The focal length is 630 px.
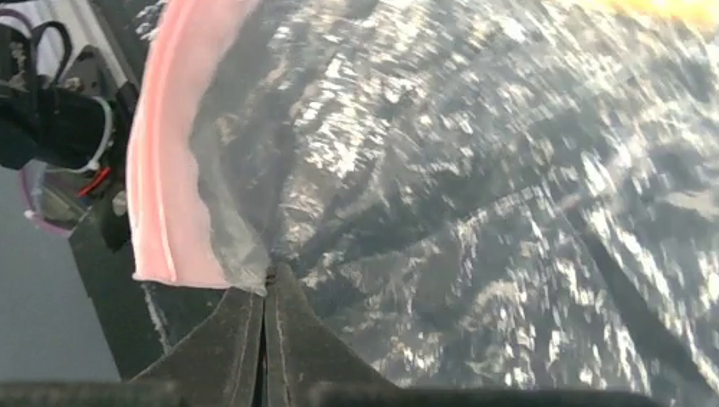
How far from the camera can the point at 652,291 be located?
268 millimetres

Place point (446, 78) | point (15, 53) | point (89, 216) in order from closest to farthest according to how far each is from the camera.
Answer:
point (446, 78), point (15, 53), point (89, 216)

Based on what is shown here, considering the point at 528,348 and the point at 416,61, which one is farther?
the point at 416,61

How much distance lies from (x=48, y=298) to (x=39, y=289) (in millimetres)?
18

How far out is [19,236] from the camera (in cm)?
55.1

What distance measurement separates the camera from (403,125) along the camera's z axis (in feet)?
1.124

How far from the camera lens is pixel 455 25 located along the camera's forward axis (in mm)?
336

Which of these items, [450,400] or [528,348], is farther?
[528,348]

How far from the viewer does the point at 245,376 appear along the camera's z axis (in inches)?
3.19

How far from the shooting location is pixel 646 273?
270mm

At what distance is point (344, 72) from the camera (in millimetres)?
367

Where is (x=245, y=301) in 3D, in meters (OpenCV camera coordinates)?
(-0.021, 0.018, 0.113)

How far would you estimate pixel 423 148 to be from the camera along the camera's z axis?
1.095 feet

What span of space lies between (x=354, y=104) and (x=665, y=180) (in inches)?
6.39

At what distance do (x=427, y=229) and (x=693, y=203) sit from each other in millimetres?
115

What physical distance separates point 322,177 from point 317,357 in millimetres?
279

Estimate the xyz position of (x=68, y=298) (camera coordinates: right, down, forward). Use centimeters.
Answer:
(-24.0, 7.9, 48.8)
